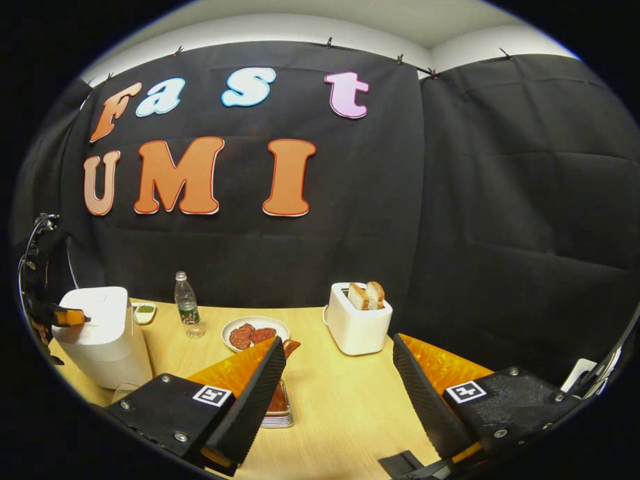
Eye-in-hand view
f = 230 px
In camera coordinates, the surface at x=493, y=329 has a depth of 0.528 metres.
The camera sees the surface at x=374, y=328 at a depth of 0.489 metres.
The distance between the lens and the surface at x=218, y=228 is 0.729 metres.
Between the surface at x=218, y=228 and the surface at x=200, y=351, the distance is 0.463 metres.
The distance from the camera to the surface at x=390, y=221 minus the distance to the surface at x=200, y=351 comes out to 0.383 metres.
